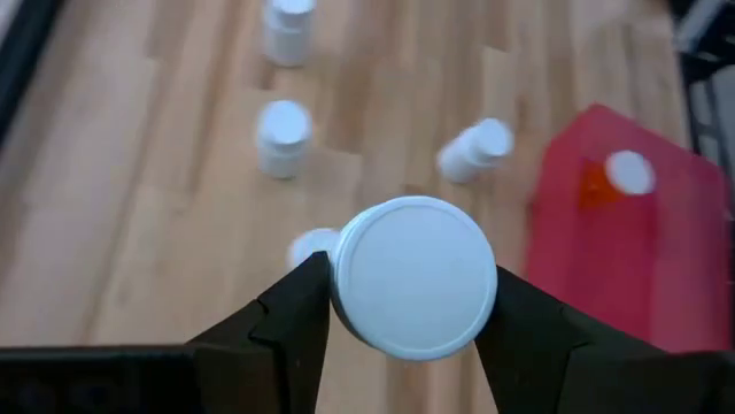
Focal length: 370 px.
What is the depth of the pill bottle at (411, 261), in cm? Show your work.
Real span ≈ 3.5 cm
Edge pixels: (405, 197), (421, 360)
Apparent span = √((421 - 405)² + (360 - 197)²) = 164 px
Depth = focal length × real span / apparent span = 370 × 3.5 / 164 = 7.9 cm
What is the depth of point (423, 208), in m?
0.083
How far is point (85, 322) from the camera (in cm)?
26.6
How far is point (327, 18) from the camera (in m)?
0.390
